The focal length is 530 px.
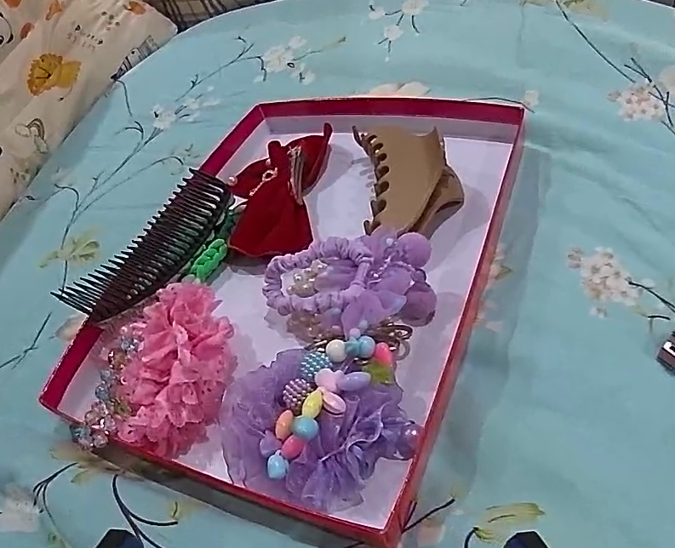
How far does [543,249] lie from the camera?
0.887 ft

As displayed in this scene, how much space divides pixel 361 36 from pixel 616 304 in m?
0.33

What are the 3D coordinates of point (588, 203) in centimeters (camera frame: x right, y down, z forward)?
(14.9, -4.8, 29.0)

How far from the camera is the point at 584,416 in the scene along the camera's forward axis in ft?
0.67

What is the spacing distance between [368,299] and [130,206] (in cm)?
25.0

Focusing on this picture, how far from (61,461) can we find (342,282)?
0.17 metres

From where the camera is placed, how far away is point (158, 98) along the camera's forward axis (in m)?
0.49

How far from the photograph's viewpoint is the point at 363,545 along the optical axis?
0.18 m

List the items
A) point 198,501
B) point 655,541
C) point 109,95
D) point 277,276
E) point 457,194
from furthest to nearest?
point 109,95 > point 457,194 > point 277,276 > point 198,501 > point 655,541

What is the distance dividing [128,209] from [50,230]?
0.284 feet

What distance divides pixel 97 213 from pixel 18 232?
0.344ft

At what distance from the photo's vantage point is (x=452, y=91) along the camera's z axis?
0.38m

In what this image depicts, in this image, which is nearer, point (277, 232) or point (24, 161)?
point (277, 232)

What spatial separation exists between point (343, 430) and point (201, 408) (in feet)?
0.24

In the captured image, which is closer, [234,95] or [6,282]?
[6,282]

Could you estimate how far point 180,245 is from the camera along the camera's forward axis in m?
0.30

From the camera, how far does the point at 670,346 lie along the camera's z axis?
216 mm

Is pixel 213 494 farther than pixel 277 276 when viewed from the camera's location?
No

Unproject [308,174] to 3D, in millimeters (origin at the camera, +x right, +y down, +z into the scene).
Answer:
(-18, -67, 344)

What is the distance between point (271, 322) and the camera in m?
0.27

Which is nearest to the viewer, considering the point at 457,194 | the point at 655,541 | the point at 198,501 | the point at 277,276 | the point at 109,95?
the point at 655,541

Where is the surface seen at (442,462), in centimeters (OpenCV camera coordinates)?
(4.3, 7.4, 19.9)

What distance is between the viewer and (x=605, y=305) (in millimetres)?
243
